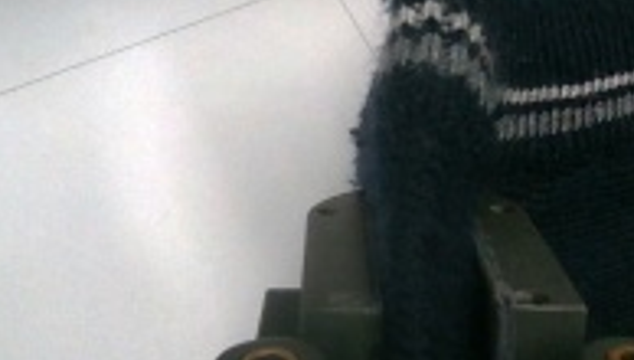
Query: Is the gap between the camera and pixel (x=256, y=57) smaller than 400 millimetres?
Result: yep
Query: Depth estimate for pixel (x=253, y=142), please.
Result: 153 millimetres
Query: Can you measure pixel (x=256, y=57) to pixel (x=328, y=184)?
Result: 36 millimetres
Query: Quick check: how far is pixel (x=116, y=345) from pixel (x=537, y=178)?
Result: 84 millimetres
Query: Quick one: depth of pixel (x=8, y=178)?
Result: 151 millimetres
Query: distance camera pixel (x=116, y=345)
Result: 135 millimetres
Query: Can you tell how far pixel (x=328, y=184) is from the camera?
Result: 148 millimetres
Query: How far does the camera sit from pixel (x=227, y=148)?
Result: 152 millimetres
